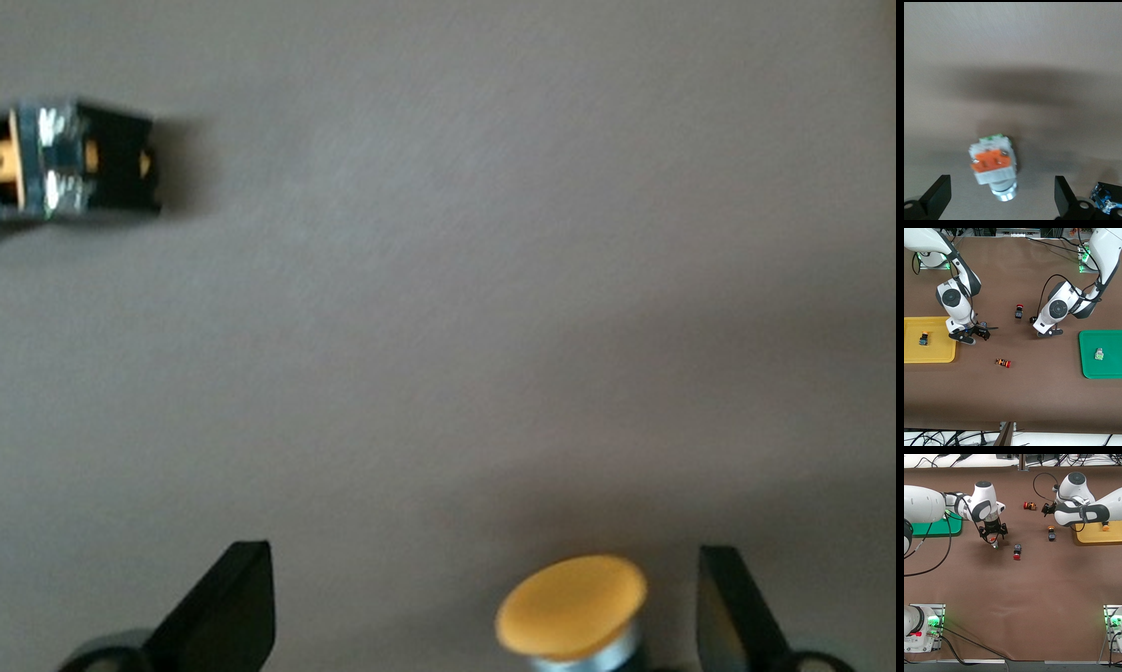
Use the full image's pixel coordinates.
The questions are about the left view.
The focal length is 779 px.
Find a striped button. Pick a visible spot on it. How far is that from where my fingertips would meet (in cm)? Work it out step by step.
Where the fingertips would meet: at (493, 569), depth ≈ 16.4 cm
Striped button: at (19, 164), depth ≈ 19.5 cm
Forward = object depth - fingertip depth = 19.5 - 16.4 = 3.1 cm
Right of the fingertips ≈ -12.2 cm
Down from the fingertips ≈ -9.1 cm
Total distance = √(forward² + right² + down²) = √(3.1² + (-12.2)² + (-9.1)²) = 15.5 cm
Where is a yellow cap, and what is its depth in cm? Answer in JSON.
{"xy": [574, 606], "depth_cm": 19.8}
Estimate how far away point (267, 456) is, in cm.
23.0
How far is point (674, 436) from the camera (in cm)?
21.3
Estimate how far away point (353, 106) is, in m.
0.219
